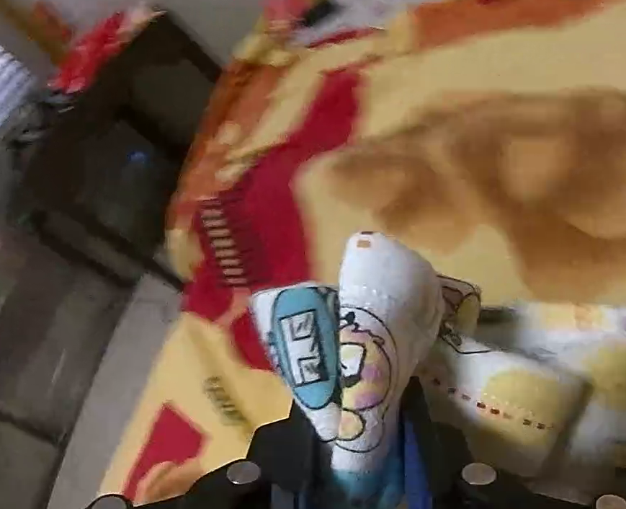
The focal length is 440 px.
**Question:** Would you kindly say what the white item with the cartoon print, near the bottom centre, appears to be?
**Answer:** It appears to be a piece of printed cloth, bunched up in the gripper.

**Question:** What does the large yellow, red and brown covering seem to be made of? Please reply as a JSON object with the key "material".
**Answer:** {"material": "fabric"}

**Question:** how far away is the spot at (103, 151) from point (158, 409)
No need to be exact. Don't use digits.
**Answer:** one thousand nine hundred eighty-eight millimetres

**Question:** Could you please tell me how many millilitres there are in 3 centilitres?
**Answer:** There are 30 millilitres in 3 centilitres.

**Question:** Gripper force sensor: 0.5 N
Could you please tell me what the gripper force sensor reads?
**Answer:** 0.5 N

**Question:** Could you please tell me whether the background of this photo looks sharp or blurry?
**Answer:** Rather blurry

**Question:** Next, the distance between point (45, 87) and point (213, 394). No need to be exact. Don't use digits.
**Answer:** one thousand five hundred ninety-four millimetres

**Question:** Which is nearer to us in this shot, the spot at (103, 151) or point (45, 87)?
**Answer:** point (45, 87)

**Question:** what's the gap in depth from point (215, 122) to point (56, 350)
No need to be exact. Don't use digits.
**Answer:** one thousand two hundred seventy-four millimetres

